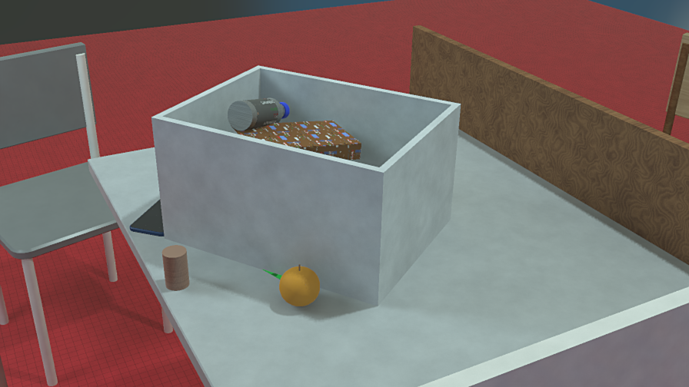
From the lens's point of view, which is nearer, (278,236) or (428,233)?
(278,236)

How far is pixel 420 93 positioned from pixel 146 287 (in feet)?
4.304

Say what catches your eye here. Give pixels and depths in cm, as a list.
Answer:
- cylinder (175, 267): 113.8 cm
- bottle (256, 113): 126.0 cm

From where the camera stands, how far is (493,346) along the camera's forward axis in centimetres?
105.0

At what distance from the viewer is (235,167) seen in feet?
3.776

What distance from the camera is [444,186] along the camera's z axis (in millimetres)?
1286

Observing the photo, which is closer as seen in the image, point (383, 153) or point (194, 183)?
point (194, 183)

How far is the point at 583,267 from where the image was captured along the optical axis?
1232mm

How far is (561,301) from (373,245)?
30.5 cm

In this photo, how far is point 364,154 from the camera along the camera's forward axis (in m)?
1.382

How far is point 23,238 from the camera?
80.59 inches

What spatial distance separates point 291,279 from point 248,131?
0.297 meters

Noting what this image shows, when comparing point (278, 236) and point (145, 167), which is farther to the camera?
point (145, 167)

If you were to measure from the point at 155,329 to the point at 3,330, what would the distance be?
48.0 cm

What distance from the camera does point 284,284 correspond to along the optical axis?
3.617 ft

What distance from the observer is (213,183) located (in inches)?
46.71

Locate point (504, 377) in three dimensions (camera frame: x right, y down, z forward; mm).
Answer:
(143, 165, 683)

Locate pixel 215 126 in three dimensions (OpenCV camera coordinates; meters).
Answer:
(-0.224, -0.117, 1.330)
